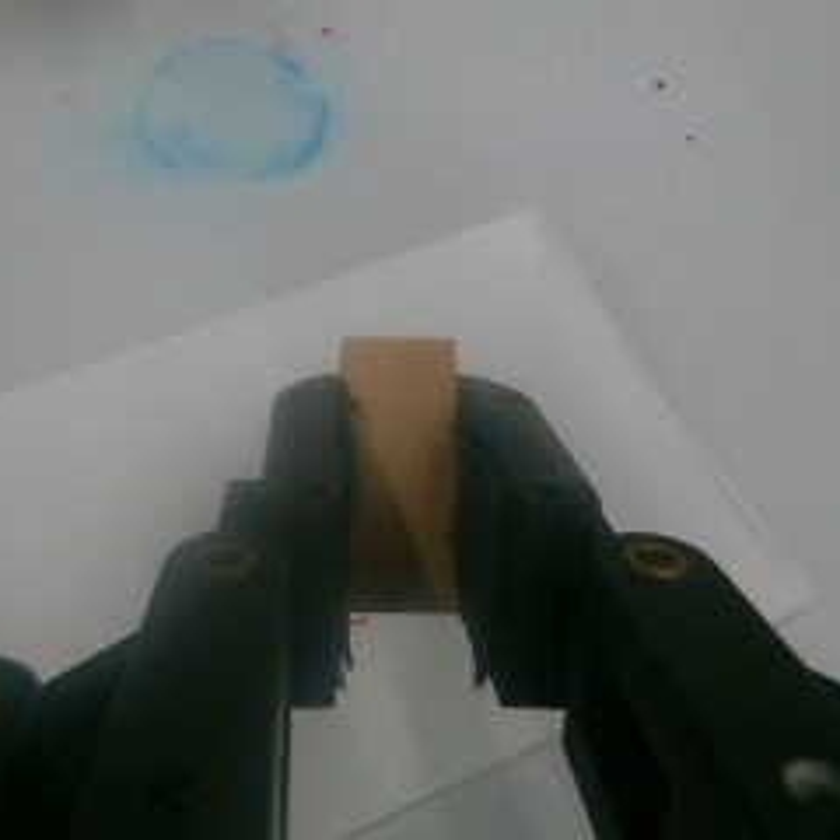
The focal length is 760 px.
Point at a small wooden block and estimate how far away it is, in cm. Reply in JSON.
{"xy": [393, 369], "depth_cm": 10.7}
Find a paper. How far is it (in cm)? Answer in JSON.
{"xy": [92, 460], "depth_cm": 15.7}
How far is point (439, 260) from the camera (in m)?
0.178
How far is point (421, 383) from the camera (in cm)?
10.6
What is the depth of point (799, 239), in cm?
18.5
